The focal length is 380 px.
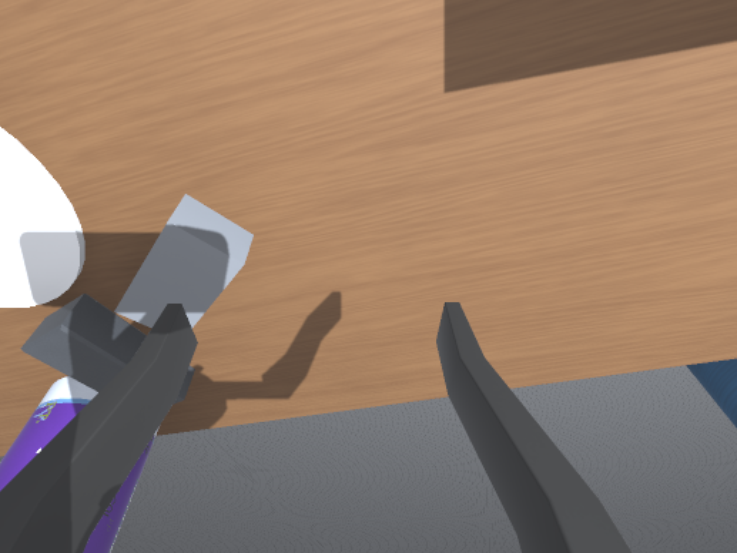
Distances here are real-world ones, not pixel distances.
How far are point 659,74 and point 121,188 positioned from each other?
0.590ft

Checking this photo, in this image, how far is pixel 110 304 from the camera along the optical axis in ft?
0.56

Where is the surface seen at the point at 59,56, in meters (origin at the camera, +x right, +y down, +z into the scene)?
(-0.090, -0.064, 0.109)

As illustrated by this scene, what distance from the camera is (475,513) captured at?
2.16 m

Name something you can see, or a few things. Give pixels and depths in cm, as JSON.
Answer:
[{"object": "block", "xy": [187, 264], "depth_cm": 13.6}]

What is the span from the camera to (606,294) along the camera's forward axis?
18.2cm

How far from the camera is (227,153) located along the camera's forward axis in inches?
5.11

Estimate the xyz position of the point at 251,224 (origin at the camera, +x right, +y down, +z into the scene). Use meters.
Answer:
(-0.046, -0.020, 0.148)

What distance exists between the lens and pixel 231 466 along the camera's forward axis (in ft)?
5.54

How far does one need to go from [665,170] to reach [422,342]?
119mm

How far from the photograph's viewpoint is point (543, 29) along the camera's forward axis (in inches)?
4.44

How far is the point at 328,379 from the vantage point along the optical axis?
216 millimetres

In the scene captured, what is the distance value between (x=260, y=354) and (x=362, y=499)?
6.941ft

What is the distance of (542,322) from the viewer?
0.19 metres

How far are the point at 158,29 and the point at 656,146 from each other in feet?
0.53
